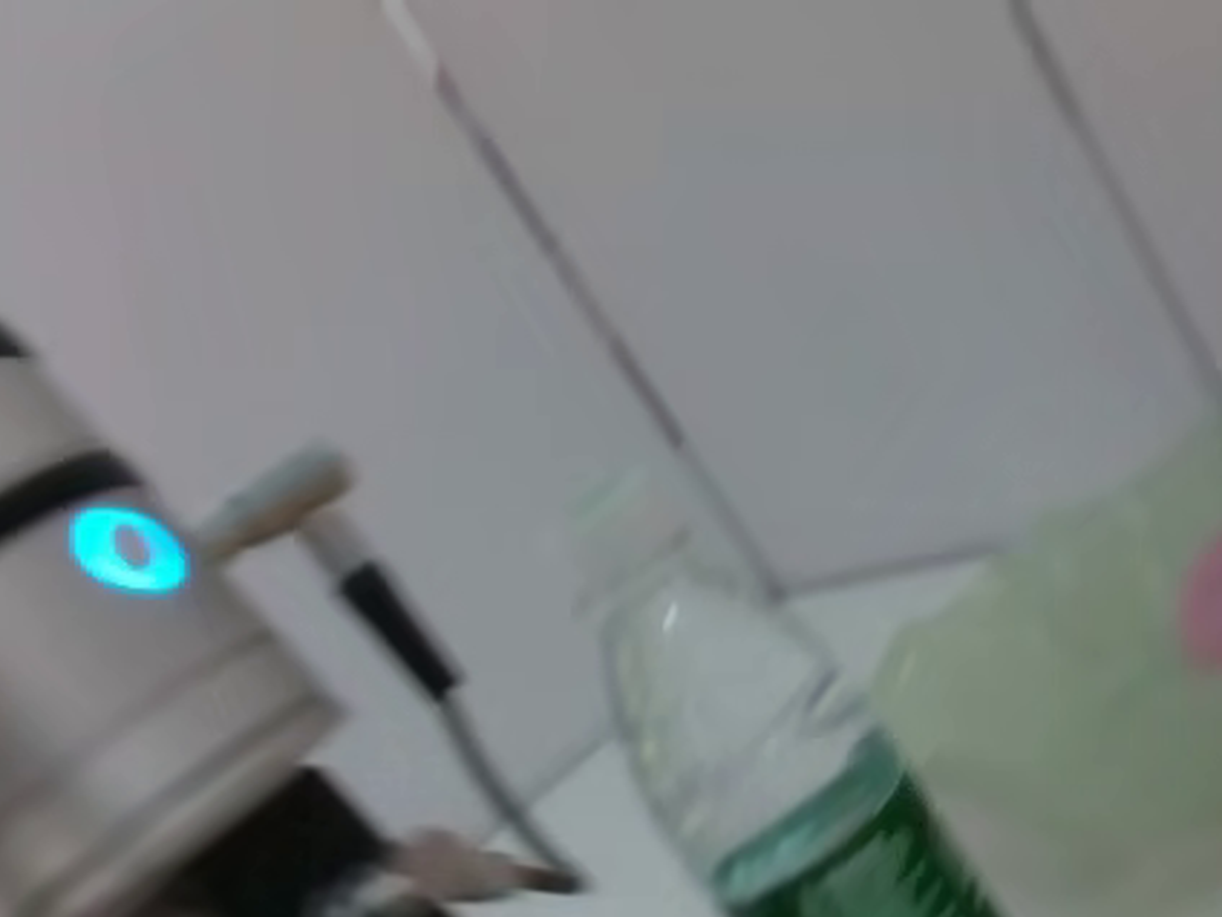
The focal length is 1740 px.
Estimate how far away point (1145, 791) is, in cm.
52.4
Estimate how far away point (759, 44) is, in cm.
74.9
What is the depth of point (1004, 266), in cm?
72.9
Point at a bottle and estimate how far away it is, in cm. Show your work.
Position in the image: (773, 780)
Endpoints: (696, 870), (887, 736)
Apparent span = √((887 − 696)² + (870 − 736)²) = 233 px
Physical span ≈ 5.7 cm
Distance from the camera = focal length × physical span / apparent span = 1740 × 5.7 / 233 = 42.6 cm
